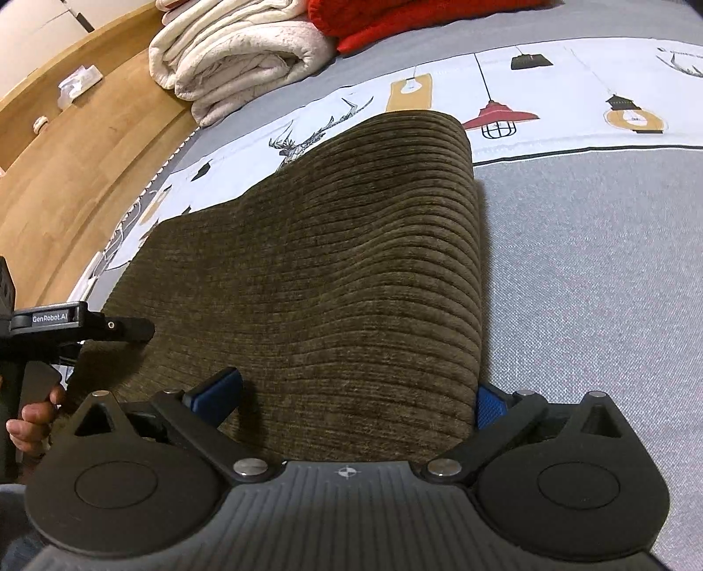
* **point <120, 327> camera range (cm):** 19.8
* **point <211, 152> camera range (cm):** 66.2
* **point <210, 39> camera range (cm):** 65.9
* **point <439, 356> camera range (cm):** 11.2
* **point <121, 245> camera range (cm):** 64.1
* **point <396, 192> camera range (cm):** 16.1
